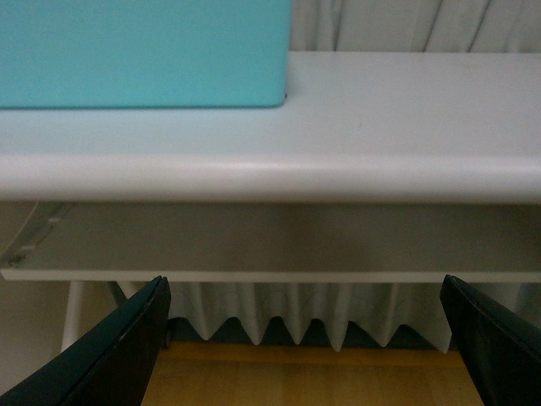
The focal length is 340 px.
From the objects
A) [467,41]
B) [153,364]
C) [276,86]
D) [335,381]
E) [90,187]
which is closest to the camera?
[153,364]

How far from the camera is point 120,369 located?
7.4cm

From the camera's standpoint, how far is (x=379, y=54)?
55.7cm

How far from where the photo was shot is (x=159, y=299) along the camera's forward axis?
0.091m

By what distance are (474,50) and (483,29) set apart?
0.101 feet

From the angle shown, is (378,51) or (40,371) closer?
(40,371)

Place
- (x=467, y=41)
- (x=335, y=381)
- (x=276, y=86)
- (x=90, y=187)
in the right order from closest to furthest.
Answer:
1. (x=90, y=187)
2. (x=276, y=86)
3. (x=467, y=41)
4. (x=335, y=381)

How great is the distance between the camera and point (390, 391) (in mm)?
790

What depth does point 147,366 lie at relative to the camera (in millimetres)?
86

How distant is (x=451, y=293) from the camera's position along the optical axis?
94mm

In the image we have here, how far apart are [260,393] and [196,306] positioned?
0.256 metres

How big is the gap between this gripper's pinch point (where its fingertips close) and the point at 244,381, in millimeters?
819

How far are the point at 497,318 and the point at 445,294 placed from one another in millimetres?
20

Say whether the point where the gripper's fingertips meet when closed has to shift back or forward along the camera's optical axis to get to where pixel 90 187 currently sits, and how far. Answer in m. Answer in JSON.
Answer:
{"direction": "forward", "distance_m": 0.097}

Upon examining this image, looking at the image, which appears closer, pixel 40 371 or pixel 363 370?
pixel 40 371

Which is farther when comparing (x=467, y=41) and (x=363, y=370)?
(x=363, y=370)

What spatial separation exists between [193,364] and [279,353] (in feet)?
0.709

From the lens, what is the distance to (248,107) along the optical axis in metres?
0.270

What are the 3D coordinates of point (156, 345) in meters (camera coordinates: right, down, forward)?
(-0.031, 0.037, 0.091)

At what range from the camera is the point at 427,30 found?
1.688 feet

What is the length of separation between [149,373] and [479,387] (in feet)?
0.277

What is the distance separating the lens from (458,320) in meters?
0.091

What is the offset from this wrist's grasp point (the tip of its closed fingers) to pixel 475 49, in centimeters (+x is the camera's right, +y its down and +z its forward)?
(32.2, -27.7, 43.7)

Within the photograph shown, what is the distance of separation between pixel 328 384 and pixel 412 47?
0.736 metres

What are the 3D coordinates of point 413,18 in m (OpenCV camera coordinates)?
(0.218, -0.288, 0.507)

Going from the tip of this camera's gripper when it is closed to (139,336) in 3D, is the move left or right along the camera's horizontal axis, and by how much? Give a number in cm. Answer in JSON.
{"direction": "left", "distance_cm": 4.0}

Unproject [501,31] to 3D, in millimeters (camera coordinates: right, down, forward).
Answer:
(365, -278, 527)
